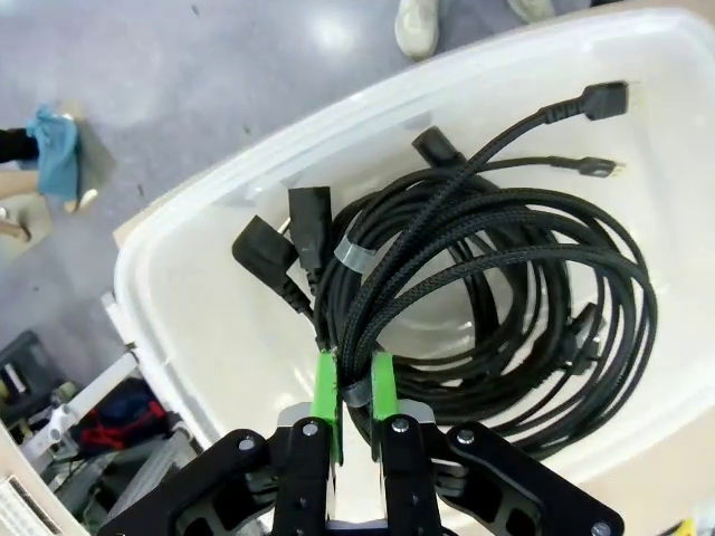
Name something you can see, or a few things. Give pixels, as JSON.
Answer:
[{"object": "coiled cable", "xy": [492, 280]}]

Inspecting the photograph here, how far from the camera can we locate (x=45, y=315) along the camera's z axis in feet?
4.505

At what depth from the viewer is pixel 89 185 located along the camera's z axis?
1198 millimetres

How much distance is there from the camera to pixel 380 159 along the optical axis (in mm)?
232

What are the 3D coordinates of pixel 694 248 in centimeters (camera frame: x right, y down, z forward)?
(22.5, -1.8, 20.2)

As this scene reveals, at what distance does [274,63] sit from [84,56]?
30.23 inches

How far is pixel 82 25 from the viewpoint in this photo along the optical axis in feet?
3.385

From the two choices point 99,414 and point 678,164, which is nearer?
point 678,164

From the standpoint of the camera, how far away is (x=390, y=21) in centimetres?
97.6

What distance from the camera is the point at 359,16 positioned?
0.979 m

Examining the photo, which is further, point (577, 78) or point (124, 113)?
point (124, 113)

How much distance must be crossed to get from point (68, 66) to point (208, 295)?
1.522 metres

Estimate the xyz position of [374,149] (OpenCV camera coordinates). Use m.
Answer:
(0.011, -0.074, 0.227)

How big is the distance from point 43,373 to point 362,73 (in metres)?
1.872

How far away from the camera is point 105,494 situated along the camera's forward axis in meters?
1.394

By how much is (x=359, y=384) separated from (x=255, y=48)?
116.6 cm

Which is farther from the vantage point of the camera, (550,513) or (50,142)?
(50,142)

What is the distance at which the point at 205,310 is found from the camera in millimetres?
218
